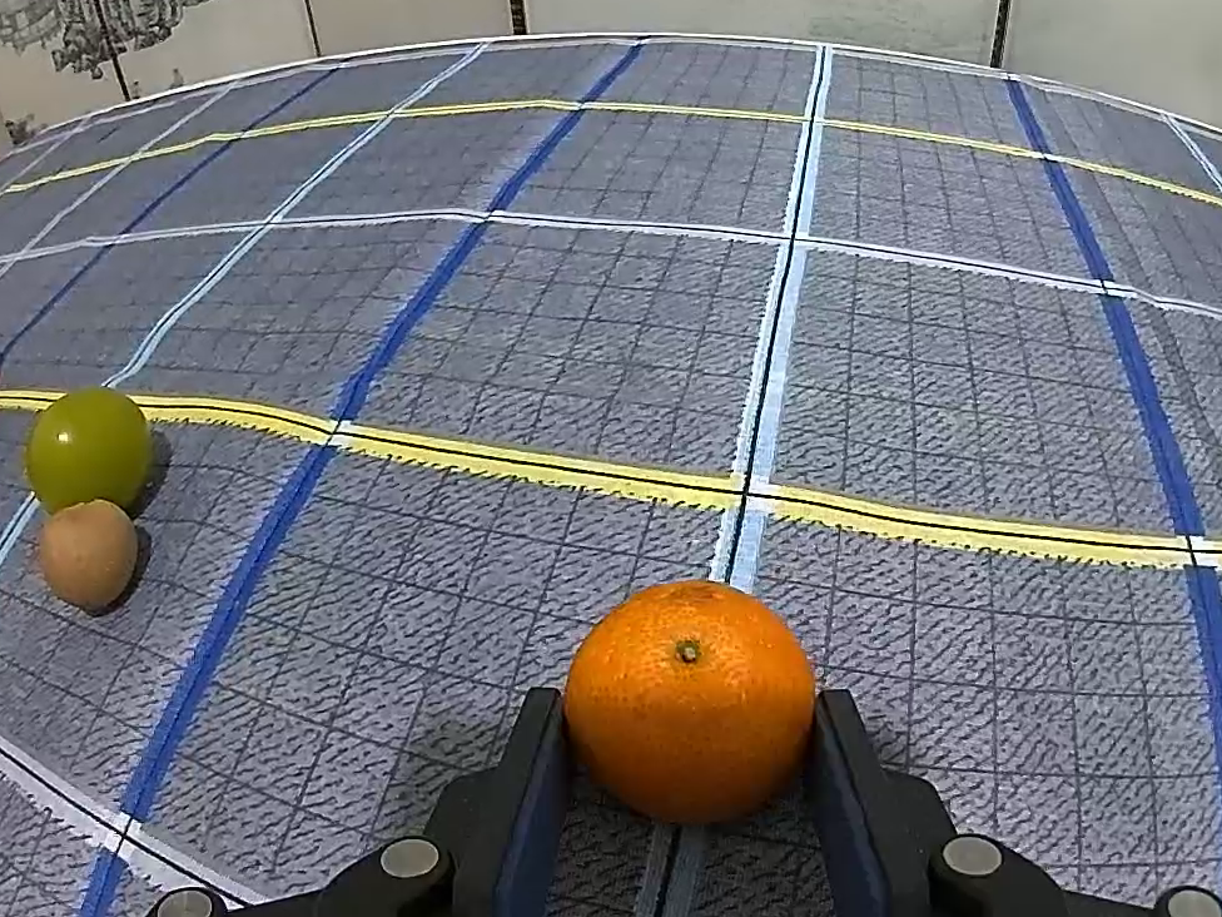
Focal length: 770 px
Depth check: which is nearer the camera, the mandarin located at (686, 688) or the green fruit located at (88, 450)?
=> mandarin
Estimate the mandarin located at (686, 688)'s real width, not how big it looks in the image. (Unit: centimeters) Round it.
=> 4
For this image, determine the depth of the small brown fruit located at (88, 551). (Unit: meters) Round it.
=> 0.13
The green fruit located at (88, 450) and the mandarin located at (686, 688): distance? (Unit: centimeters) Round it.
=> 15
